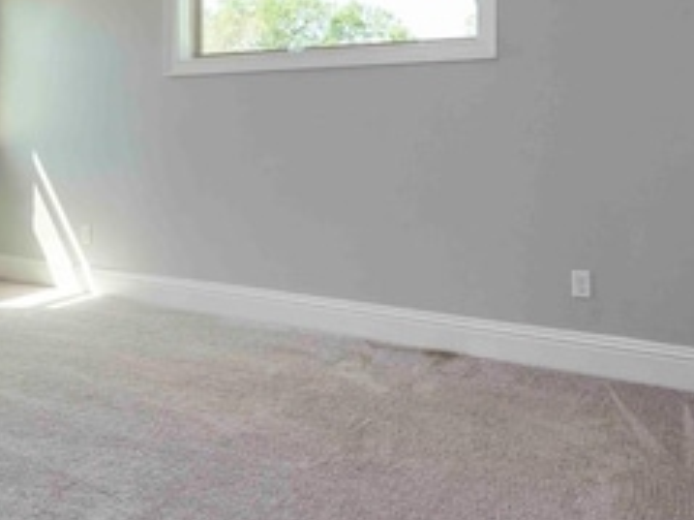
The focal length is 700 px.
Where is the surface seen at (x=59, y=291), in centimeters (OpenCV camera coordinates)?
(-187, 19, 441)

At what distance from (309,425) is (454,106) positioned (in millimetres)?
1603

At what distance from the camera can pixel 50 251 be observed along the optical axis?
4.54 metres

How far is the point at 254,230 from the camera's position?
152 inches

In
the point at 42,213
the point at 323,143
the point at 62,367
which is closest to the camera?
the point at 62,367

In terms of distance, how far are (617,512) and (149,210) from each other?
9.56ft

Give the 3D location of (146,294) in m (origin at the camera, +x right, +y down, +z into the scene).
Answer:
(-1.24, 0.19, 4.23)

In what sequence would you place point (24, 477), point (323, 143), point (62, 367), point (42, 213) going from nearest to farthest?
1. point (24, 477)
2. point (62, 367)
3. point (323, 143)
4. point (42, 213)

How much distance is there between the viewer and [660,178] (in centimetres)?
304

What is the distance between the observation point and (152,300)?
4210mm

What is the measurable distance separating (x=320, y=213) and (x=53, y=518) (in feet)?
6.83

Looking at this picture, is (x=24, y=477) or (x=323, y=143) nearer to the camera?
(x=24, y=477)

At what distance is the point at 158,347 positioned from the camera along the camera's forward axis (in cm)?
342

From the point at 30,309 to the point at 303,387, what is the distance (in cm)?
192

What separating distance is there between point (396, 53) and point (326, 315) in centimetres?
138

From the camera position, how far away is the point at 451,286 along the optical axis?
347 cm

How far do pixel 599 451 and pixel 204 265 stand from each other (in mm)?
2286

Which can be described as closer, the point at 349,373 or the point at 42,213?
the point at 349,373

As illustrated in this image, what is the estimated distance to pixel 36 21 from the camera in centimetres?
431

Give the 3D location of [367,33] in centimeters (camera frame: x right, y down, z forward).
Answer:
(9, -118, 354)

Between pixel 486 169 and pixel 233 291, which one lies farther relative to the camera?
pixel 233 291

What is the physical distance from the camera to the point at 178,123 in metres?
3.97

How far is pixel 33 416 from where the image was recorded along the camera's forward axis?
8.44 feet
